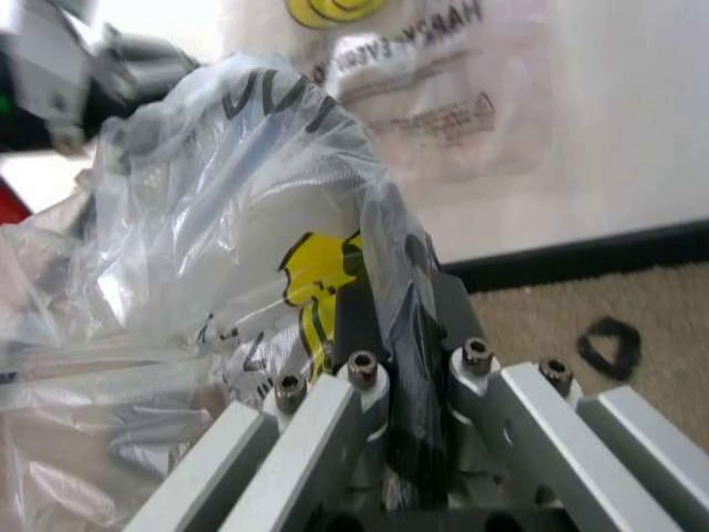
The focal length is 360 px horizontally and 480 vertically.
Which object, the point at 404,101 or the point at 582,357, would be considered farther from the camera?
the point at 582,357

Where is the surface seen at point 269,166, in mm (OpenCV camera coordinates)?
(-29, -27, 126)

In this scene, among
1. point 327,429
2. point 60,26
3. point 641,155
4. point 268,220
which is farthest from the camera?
point 641,155

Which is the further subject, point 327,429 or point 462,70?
point 462,70

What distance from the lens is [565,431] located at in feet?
0.211

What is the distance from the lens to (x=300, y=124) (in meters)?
0.126

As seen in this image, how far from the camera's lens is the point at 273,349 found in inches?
5.66

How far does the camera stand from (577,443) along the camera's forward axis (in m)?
0.062

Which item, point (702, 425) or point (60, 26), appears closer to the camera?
point (60, 26)

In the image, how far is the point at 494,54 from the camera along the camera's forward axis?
1.007 feet

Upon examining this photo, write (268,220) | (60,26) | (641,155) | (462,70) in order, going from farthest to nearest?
(641,155) > (462,70) > (60,26) > (268,220)

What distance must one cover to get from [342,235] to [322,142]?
0.025 m

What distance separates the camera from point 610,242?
1.476ft

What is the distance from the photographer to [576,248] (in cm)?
46.6

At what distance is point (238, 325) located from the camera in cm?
14.7

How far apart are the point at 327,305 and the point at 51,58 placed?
0.186 meters

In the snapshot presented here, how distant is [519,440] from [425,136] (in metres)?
0.325

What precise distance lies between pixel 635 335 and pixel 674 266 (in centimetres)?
9.1

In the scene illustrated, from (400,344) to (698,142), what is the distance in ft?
1.504

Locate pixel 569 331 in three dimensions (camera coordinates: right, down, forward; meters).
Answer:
(0.282, 0.059, 0.457)

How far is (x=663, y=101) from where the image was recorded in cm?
35.7

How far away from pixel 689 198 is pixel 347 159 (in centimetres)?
47.7

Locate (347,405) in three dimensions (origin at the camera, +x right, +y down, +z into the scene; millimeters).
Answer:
(-1, 21, 74)
